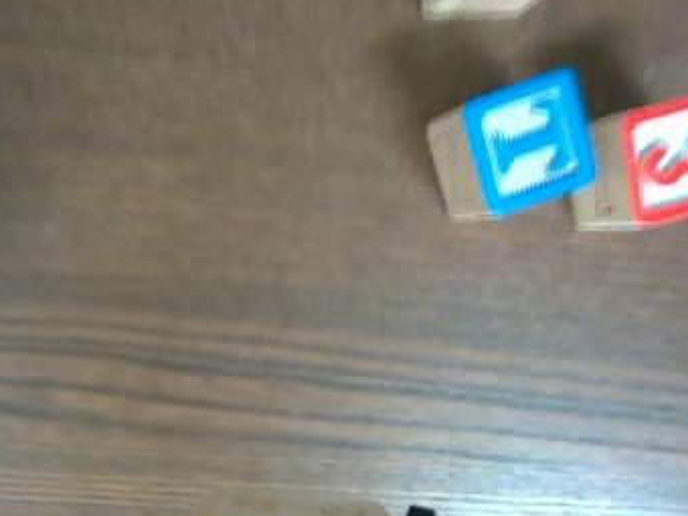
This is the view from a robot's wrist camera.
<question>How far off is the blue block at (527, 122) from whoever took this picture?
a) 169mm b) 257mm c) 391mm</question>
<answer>a)</answer>
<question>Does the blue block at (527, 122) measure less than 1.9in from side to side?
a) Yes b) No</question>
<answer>a)</answer>
